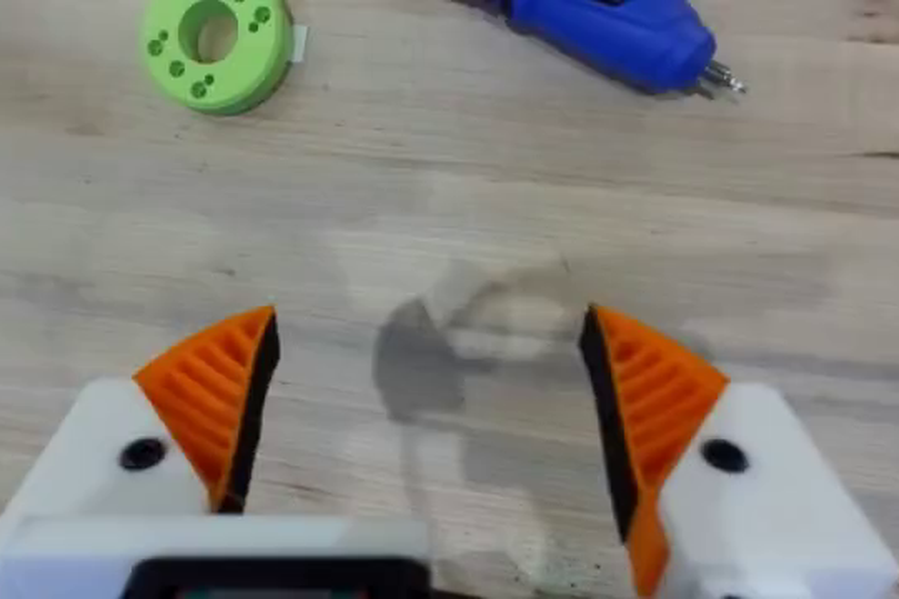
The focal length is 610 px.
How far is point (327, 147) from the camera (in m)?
0.368
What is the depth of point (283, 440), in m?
0.374
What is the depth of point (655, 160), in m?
0.340
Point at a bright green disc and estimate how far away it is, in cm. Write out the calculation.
Location: (223, 85)
Edges: (145, 57), (288, 57)
Size in the image = 288 - 145 = 143 px
Actual size ≈ 8.6 cm
Depth = focal length · actual size / size in the image = 610 · 8.6 / 143 = 36.7 cm
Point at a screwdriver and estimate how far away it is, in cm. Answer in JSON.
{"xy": [641, 40], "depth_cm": 30.1}
